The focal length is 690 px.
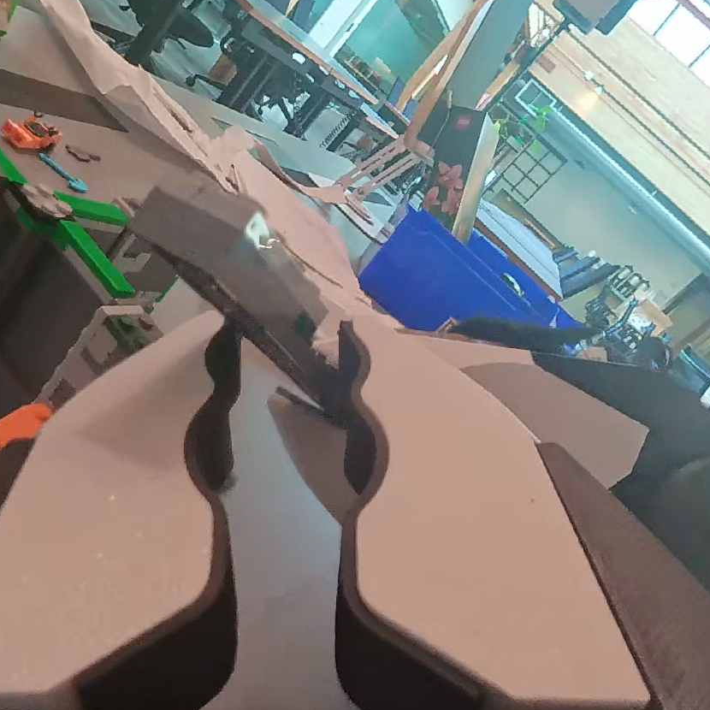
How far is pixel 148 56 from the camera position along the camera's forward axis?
318.1 cm

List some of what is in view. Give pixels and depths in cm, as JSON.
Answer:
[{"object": "flat grey brick plate", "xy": [229, 252], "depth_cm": 9.0}]

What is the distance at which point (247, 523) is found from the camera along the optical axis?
293mm

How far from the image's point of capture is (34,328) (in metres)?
0.213

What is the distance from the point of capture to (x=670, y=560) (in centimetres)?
8.0

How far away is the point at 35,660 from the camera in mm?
61

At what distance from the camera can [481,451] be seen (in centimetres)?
9.5
